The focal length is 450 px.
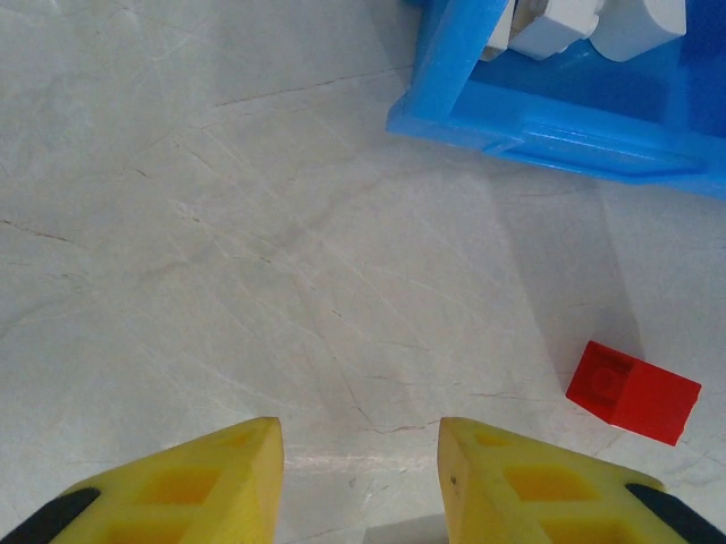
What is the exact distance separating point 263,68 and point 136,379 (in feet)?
0.460

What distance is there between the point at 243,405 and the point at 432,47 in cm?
15.9

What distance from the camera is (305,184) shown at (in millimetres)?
190

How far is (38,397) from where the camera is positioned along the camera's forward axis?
0.596 feet

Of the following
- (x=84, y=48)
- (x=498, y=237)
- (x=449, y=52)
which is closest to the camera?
(x=449, y=52)

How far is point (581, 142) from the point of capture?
153 millimetres

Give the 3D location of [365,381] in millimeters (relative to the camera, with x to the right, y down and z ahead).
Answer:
(4, 50, 205)

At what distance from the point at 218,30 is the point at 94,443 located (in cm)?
18.0

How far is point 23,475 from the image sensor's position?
0.605 feet

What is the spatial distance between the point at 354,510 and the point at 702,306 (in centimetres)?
20.9

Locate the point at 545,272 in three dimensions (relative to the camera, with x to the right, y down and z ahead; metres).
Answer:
(0.091, 0.000, 0.214)

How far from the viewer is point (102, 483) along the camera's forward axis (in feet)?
0.211

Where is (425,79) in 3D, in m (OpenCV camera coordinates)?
(0.020, -0.057, 0.130)

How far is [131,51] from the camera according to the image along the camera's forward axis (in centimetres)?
17.2

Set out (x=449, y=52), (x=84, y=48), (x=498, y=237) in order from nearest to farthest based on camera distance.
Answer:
(x=449, y=52), (x=84, y=48), (x=498, y=237)

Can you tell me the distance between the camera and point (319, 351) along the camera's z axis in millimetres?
200

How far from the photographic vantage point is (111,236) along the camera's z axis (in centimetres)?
17.9

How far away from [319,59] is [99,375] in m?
0.161

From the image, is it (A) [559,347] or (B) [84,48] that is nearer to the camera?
(B) [84,48]

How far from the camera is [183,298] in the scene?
0.187 metres

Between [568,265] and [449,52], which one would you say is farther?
[568,265]

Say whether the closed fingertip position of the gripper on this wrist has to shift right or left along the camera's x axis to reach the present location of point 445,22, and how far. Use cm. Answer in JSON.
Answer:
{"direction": "right", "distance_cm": 2.3}

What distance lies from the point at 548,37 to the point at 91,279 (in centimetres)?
20.9

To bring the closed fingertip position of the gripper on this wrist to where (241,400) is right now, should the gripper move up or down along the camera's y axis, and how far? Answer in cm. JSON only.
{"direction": "down", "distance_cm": 2.1}

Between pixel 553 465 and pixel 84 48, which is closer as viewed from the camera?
pixel 553 465

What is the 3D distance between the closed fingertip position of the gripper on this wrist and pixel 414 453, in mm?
135

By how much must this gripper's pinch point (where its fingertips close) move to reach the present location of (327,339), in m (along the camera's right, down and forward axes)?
(-0.014, -0.006, 0.107)
